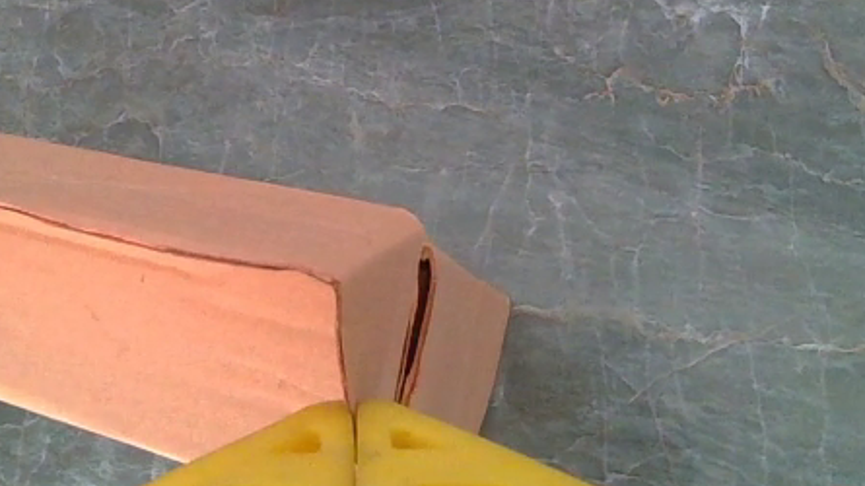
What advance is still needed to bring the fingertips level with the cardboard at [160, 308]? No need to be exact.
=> 1 in
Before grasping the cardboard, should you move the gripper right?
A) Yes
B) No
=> B
